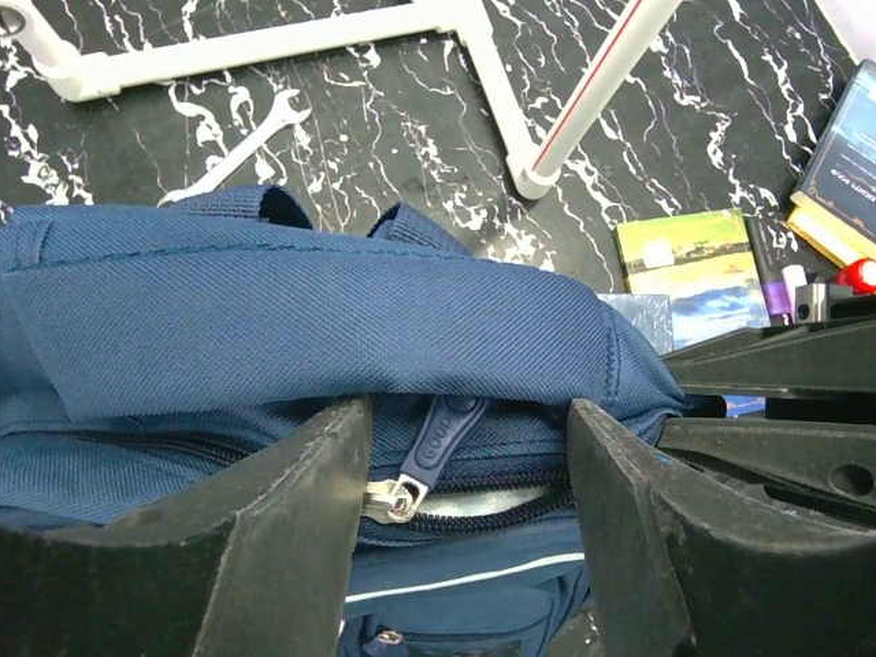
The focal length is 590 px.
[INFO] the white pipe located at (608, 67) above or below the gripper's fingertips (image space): Above
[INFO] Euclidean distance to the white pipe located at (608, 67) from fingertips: 0.31 metres
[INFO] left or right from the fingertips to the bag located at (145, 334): Left
